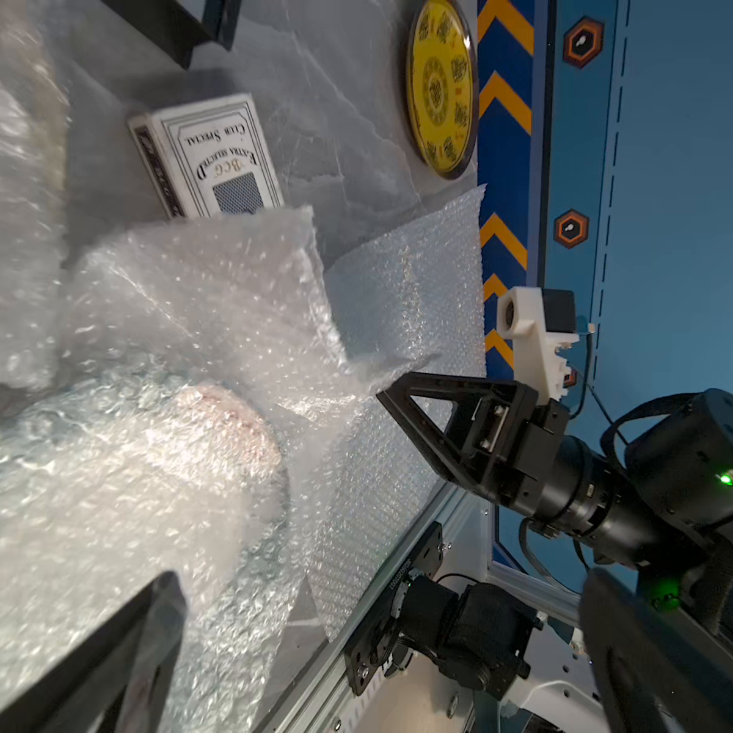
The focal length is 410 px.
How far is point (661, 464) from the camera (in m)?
0.24
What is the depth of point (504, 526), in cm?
77.1
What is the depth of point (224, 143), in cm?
21.3
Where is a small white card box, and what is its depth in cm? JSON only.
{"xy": [211, 159], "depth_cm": 20.9}
